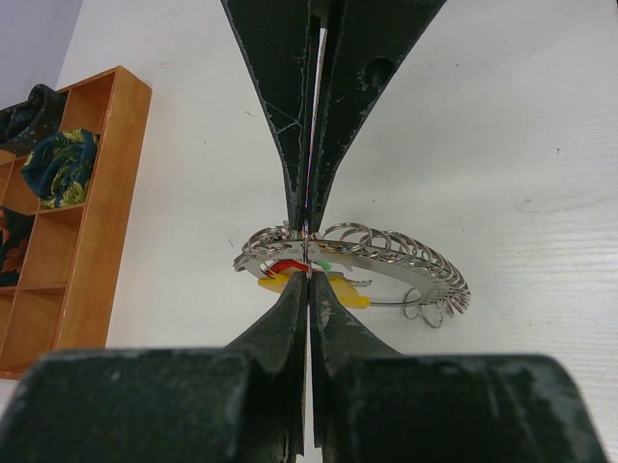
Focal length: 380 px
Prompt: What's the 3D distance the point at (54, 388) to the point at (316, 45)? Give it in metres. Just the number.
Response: 0.086

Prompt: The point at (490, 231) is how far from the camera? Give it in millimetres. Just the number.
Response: 254

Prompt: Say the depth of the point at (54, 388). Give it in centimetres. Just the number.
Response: 3.2

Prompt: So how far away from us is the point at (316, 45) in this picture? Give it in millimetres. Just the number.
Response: 90

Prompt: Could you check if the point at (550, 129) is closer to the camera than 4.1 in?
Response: no

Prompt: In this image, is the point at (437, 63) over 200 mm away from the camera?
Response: yes

